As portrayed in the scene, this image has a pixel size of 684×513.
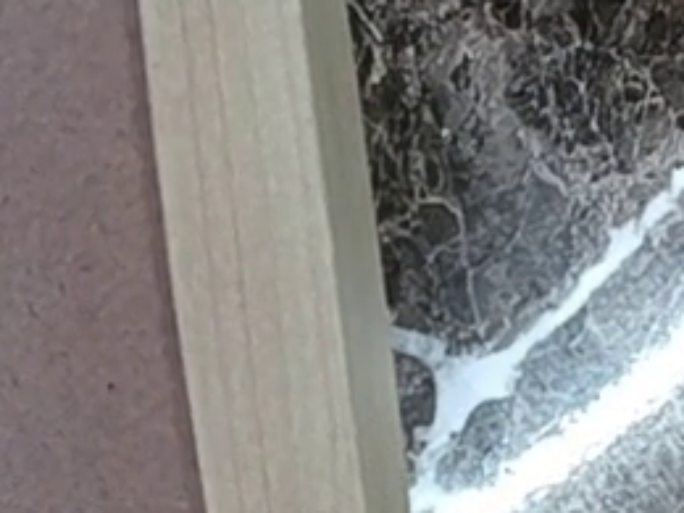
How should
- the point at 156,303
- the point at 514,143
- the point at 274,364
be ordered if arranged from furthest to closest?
the point at 514,143
the point at 156,303
the point at 274,364

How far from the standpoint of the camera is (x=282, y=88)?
0.290 ft

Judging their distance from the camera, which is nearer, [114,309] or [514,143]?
[114,309]

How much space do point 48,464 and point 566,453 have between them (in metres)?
0.11

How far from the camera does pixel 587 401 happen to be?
7.28 inches

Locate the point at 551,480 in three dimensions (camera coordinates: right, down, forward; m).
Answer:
(0.045, 0.048, 0.187)

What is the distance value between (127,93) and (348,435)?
51 mm

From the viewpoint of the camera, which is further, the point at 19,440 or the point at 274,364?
the point at 19,440

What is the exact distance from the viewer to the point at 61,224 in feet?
0.36

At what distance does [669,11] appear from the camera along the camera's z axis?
0.18 meters

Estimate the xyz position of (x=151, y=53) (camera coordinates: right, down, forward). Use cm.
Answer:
(-2.0, -2.1, 9.0)

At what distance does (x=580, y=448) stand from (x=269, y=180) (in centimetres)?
12.3

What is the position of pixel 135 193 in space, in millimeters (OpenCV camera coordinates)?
(-26, -8, 111)

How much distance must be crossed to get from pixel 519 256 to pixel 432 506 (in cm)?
5.6

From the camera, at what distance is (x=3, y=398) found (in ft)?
0.37

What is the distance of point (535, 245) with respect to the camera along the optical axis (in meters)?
0.18

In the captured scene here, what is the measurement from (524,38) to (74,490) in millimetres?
124

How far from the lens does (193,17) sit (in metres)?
0.09

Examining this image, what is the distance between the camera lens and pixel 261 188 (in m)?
0.09

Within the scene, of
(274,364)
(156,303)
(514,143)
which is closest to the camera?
(274,364)

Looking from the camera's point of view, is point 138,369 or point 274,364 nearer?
point 274,364

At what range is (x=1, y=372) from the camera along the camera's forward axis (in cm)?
11.1
